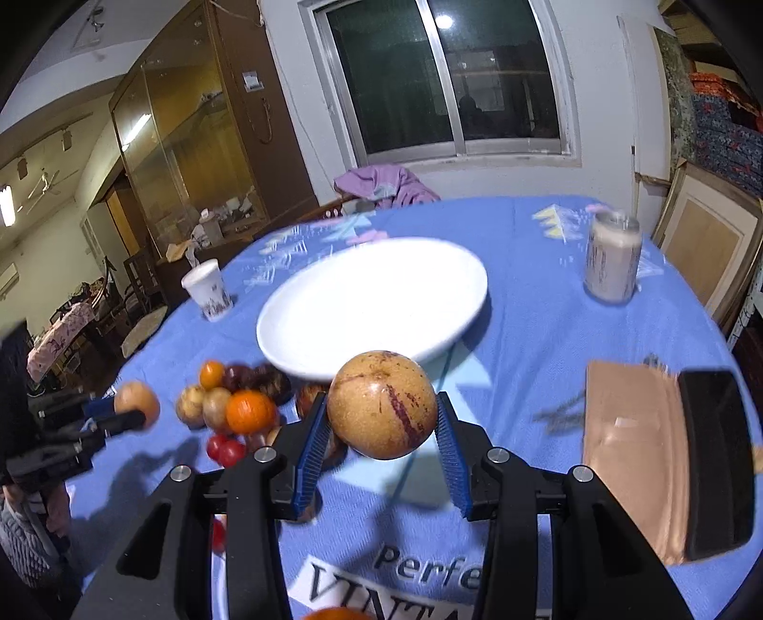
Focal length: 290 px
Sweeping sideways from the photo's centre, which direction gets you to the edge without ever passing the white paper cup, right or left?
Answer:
right
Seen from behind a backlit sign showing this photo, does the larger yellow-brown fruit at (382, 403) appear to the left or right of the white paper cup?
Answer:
left
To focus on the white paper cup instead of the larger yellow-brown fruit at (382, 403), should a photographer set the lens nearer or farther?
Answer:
farther
